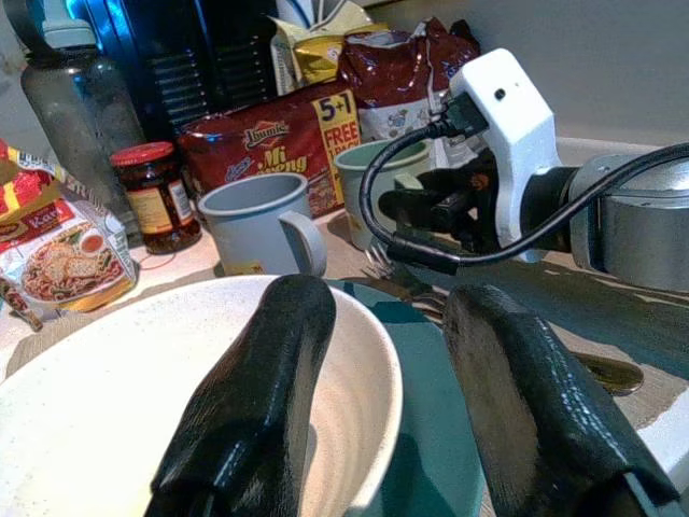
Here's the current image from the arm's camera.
| the spot at (56, 499)/the spot at (312, 250) farther from lens | The spot at (312, 250) |
| farther object (the spot at (332, 153) | the spot at (373, 492)) | The spot at (332, 153) |
| camera proximity the spot at (57, 182) vs the spot at (149, 151) | The spot at (57, 182) |
